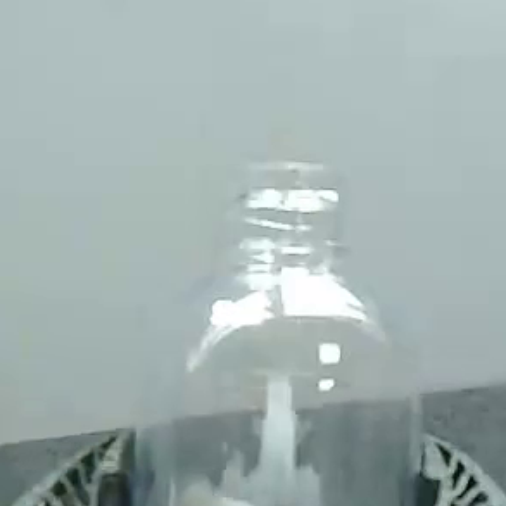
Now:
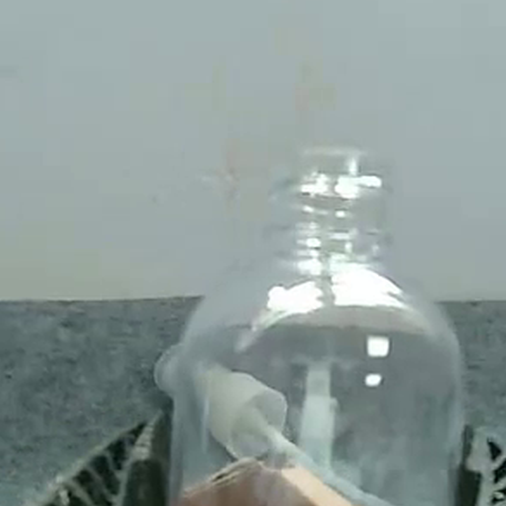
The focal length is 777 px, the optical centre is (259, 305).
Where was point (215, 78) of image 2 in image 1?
[188, 214]
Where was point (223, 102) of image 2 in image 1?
[199, 234]
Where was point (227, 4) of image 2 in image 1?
[192, 147]
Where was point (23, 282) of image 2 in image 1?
[24, 423]
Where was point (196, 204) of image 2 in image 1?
[183, 330]
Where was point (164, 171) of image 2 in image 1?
[150, 304]
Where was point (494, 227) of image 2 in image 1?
[478, 315]
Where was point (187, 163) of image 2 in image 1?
[170, 293]
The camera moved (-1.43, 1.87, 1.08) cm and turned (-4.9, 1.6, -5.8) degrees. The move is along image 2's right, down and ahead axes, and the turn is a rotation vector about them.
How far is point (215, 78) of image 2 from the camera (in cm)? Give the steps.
In image 1: (188, 214)
Lens distortion: small
With the camera's turn undone = (188, 214) rotated by (4.9, -1.6, 5.8) degrees = (178, 138)
Shift in y = 138 - 78 = 60 px
Pixels from centre = 138 - 305 = -167 px
Depth = (focal length · move down - pixels from centre · move ahead) / shift = (777 · 1.87 - (-167) · 1.08) / 60 = (1452.99 - (-180.36)) / 60 = 1633.35 / 60 = 27.2 cm
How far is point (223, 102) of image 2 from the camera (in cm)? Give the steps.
In image 1: (199, 234)
Lens distortion: small
With the camera's turn undone = (199, 234) rotated by (4.9, -1.6, 5.8) degrees = (187, 159)
Shift in y = 159 - 102 = 57 px
Pixels from centre = 159 - 305 = -146 px
Depth = (focal length · move down - pixels from centre · move ahead) / shift = (777 · 1.87 - (-146) · 1.08) / 57 = (1452.99 - (-157.68)) / 57 = 1610.67 / 57 = 28.3 cm
